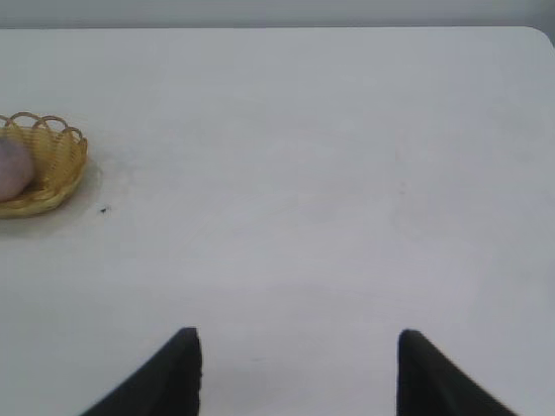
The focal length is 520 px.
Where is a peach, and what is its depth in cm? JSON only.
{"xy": [2, 167], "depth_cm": 41.0}
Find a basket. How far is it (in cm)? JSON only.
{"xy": [57, 167], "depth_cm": 44.6}
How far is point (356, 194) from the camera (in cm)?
44.7
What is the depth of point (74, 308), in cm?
37.5
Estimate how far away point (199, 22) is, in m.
0.661
